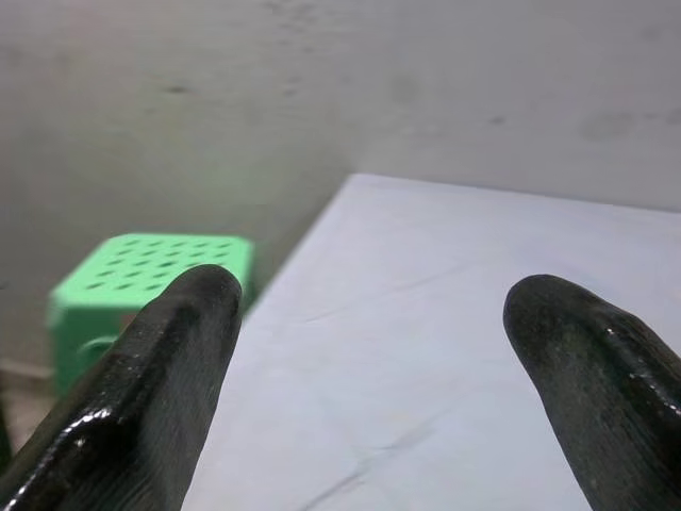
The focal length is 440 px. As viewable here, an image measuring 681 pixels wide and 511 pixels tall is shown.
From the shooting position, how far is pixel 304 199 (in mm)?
881

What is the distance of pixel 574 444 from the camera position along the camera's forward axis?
77mm

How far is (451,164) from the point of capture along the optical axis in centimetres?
85.6

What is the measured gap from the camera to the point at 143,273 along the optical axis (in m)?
0.673

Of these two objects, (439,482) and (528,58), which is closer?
(439,482)

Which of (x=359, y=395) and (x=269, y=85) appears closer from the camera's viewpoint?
(x=359, y=395)

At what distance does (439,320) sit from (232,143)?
0.660 meters

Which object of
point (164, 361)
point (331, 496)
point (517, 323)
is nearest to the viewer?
point (164, 361)

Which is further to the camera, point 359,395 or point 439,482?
point 359,395

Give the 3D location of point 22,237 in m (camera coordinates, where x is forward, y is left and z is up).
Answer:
(1.004, 0.760, 0.039)

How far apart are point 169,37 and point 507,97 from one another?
2.142ft

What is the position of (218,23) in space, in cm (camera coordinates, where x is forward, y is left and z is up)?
(78.9, 23.4, 42.6)

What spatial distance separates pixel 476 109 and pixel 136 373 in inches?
34.55

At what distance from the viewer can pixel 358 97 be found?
821mm

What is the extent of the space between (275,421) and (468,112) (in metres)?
0.765

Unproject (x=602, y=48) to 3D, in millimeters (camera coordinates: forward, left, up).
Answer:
(831, -502, 402)

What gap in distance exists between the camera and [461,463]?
20.8 centimetres

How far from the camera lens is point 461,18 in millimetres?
803

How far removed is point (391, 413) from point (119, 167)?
88.5cm

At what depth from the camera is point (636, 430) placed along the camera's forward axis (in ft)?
0.202

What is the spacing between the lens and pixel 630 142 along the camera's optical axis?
0.852m

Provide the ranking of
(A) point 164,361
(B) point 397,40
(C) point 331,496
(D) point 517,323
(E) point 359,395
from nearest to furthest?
1. (A) point 164,361
2. (D) point 517,323
3. (C) point 331,496
4. (E) point 359,395
5. (B) point 397,40

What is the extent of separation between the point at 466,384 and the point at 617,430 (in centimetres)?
20.9
